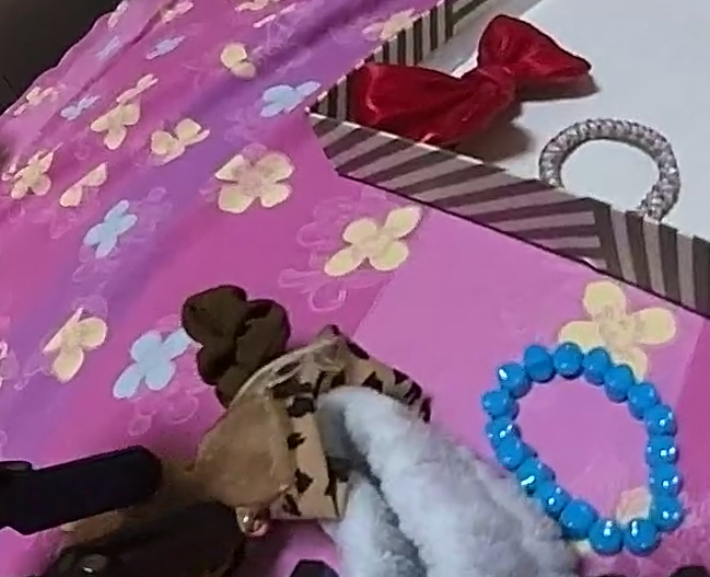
Estimate how far from the lens the fluffy light-blue scrunchie seen at (439, 532) is.
1) 3 in 2) 5 in
2
Figure out the depth difference between the surface at (408, 272) and the closer surface at (316, 407)
[inches] Roughly is fine.
4 in.
The red bow seen at (482, 89) vs the tan leopard-print bow seen at (275, 423): is the first one farther from the camera?
1) No 2) Yes
2
Need depth of the surface at (391, 198) from the camera.
1) 7 in 2) 11 in
2
